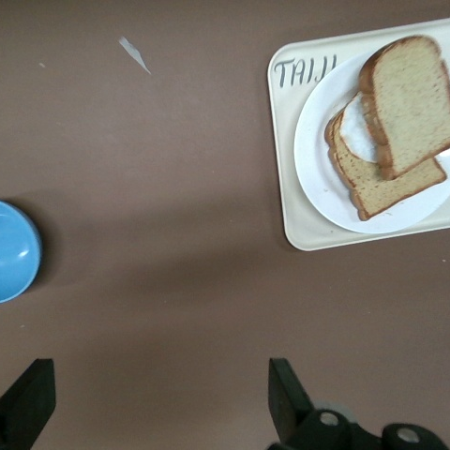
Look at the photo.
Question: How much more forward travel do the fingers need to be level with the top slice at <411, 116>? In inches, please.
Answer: Roughly 10.5 inches

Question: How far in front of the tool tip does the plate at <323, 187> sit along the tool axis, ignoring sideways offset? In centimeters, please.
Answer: Roughly 33.5 centimeters

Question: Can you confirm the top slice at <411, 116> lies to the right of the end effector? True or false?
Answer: True

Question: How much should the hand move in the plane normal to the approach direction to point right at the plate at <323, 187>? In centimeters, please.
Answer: Right: 19.6 centimeters, up: 9.0 centimeters

